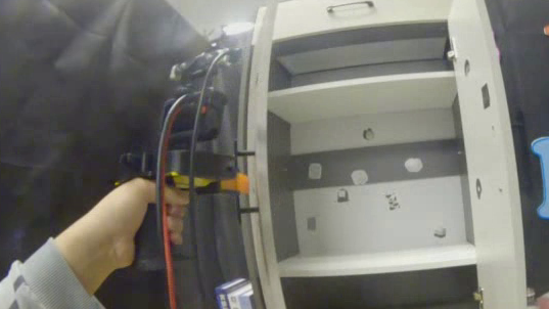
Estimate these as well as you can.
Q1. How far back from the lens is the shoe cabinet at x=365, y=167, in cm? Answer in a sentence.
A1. From where the picture was taken, the shoe cabinet at x=365, y=167 is about 93.7 centimetres away.

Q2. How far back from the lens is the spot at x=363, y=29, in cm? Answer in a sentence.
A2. From where the picture was taken, the spot at x=363, y=29 is about 72.7 centimetres away.

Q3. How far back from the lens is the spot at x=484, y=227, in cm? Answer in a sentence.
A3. From where the picture was taken, the spot at x=484, y=227 is about 46.7 centimetres away.

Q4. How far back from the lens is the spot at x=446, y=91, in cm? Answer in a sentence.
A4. From where the picture was taken, the spot at x=446, y=91 is about 72.5 centimetres away.

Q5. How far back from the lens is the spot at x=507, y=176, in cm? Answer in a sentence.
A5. From where the picture was taken, the spot at x=507, y=176 is about 33.5 centimetres away.

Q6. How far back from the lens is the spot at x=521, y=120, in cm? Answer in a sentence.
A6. From where the picture was taken, the spot at x=521, y=120 is about 80.0 centimetres away.

